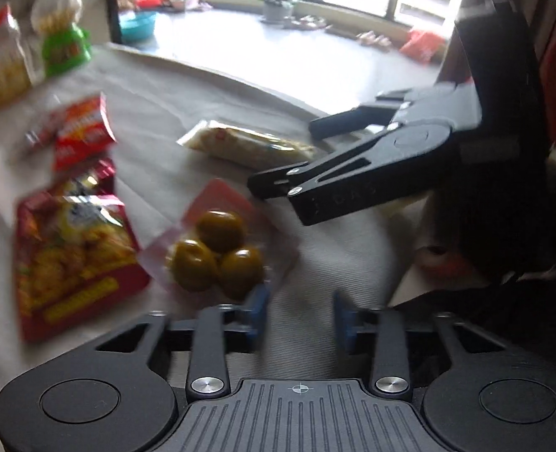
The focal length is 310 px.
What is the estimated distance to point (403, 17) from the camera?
2.090 metres

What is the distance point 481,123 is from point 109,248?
0.693 ft

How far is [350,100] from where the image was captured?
1.474m

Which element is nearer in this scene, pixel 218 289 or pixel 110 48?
pixel 218 289

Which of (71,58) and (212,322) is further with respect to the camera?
(71,58)

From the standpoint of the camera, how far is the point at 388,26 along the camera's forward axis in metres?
2.022

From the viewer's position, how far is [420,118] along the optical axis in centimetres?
15.4

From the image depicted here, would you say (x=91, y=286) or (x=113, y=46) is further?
(x=113, y=46)

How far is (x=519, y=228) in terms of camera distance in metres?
0.137

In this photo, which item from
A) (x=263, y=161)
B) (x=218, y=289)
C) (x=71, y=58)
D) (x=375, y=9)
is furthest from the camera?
(x=375, y=9)

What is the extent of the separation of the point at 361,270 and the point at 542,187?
11.7 cm

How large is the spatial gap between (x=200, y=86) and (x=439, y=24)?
273.8 centimetres

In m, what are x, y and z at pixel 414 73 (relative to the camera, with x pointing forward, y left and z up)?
(1.803, -0.917, 1.038)

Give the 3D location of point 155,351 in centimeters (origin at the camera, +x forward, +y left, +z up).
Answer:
(7.6, 3.4, -3.4)

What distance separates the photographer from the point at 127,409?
5.1 cm

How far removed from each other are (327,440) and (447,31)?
2.977 metres

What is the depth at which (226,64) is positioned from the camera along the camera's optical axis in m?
1.631

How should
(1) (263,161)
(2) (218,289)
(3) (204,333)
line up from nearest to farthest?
(3) (204,333) < (2) (218,289) < (1) (263,161)

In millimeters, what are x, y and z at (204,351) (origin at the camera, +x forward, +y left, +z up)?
(76, 20, -33)

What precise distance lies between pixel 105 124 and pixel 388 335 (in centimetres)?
29.1

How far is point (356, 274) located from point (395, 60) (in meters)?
2.273

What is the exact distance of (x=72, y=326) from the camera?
0.475 ft

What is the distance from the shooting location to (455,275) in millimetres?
169
